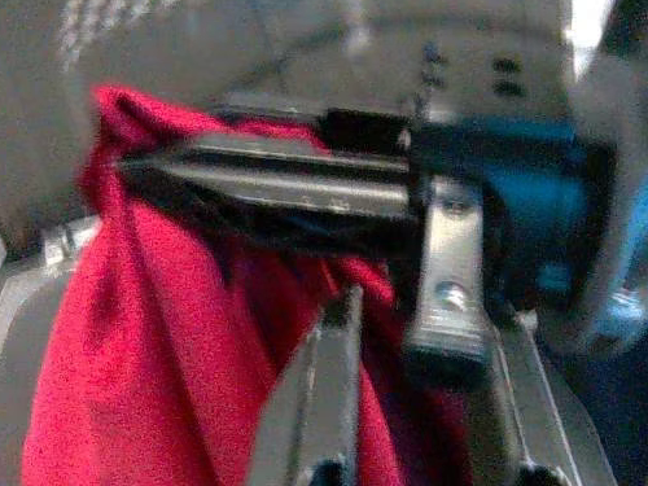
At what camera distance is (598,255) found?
0.095m

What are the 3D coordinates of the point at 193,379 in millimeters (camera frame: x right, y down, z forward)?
(-28, 30, 116)

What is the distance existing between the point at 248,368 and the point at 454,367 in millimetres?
54

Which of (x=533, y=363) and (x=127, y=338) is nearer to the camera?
(x=533, y=363)

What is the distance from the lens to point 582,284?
0.099 meters

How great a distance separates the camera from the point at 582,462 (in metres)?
0.064

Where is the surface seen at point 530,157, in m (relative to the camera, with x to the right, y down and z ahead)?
(0.041, -0.017, 0.103)

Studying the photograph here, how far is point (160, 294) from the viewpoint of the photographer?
119mm

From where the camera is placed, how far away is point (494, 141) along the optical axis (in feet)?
0.343

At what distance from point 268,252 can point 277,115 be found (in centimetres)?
4.6

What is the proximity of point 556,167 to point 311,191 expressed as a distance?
0.049 meters

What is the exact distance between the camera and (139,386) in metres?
0.114

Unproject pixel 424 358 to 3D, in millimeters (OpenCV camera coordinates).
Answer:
(16, 18, 81)

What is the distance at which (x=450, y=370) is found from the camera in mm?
81

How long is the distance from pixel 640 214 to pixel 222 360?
0.291ft

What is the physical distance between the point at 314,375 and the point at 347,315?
0.048 feet

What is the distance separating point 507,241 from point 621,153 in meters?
0.026

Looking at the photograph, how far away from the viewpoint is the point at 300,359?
84mm

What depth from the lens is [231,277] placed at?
125 millimetres

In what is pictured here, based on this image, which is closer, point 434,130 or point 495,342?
point 495,342
